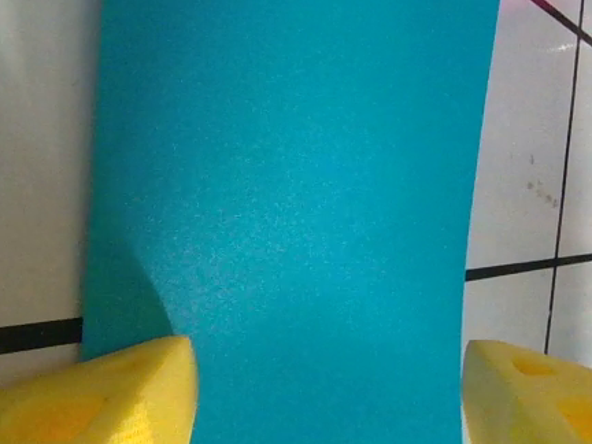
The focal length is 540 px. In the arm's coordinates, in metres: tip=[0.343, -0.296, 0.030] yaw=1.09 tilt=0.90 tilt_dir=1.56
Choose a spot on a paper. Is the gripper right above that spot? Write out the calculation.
Paper: at (295, 151)
Going straight down, the gripper lands at: (258, 337)
Error right in the image ≈ 0.011 m
Error up in the image ≈ 0.036 m
Image right, in the arm's axes = (cos(yaw), sin(yaw)) = (cos(1.09), sin(1.09)) = (0.462, 0.887)
Image up, in the arm's axes = (-sin(yaw), cos(yaw)) = (-0.887, 0.462)
Move = error right · image right + error up · image up = 0.011 · (0.462, 0.887) + 0.036 · (-0.887, 0.462) = (-0.027, 0.026) m
Goal = tip + move = (0.343, -0.296) + (-0.027, 0.026) = (0.316, -0.270) m
Length of the move = √((-0.027)² + 0.026²) = 0.037 m
Lined up (within 0.02 m)? 0.037 ≥ 0.02, so no
